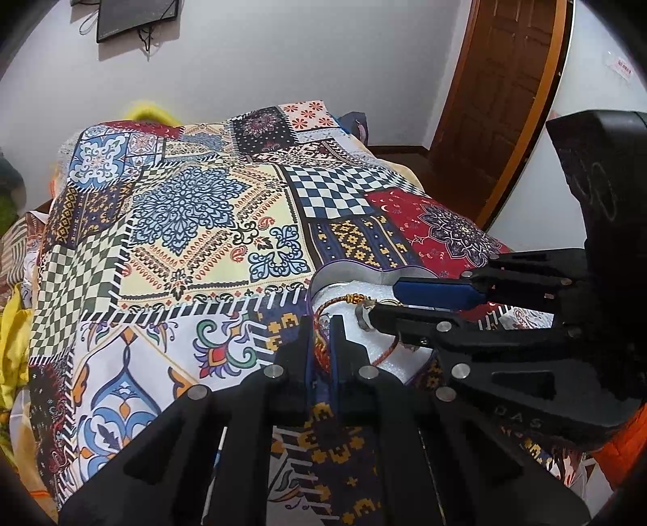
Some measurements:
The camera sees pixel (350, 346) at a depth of 9.5 centimeters.
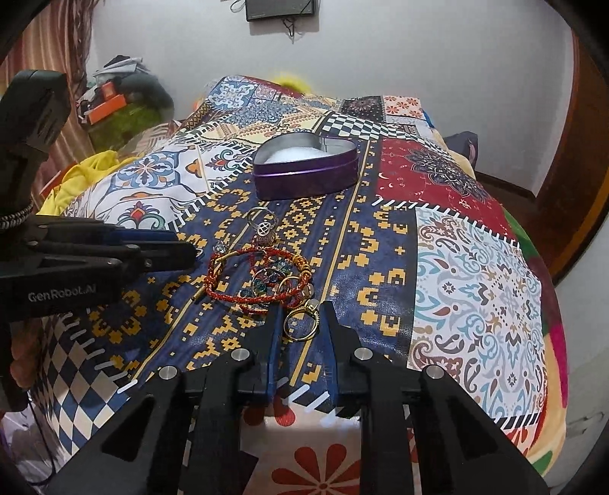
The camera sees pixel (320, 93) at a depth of 119.9 centimeters.
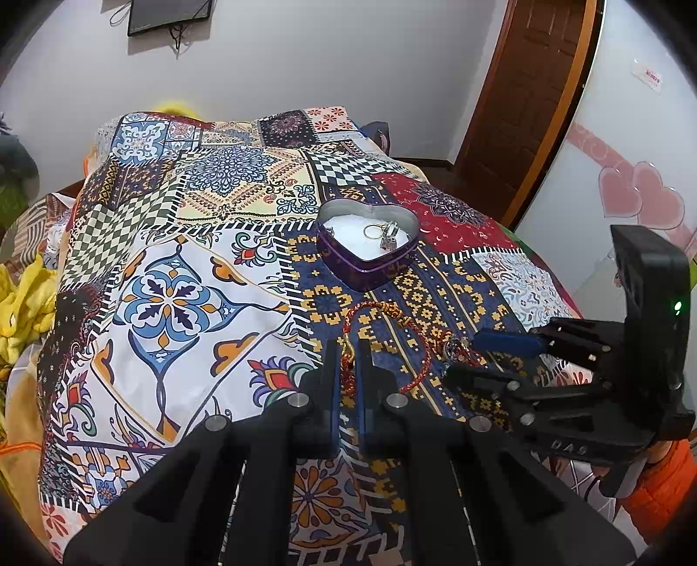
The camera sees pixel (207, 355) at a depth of 13.6 centimeters.
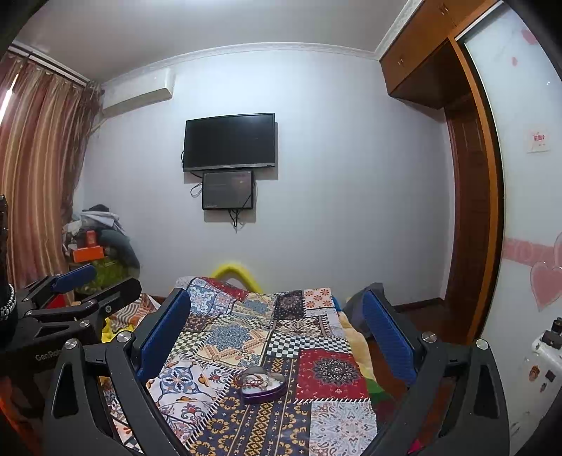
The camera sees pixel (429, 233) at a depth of 163.0 centimeters.
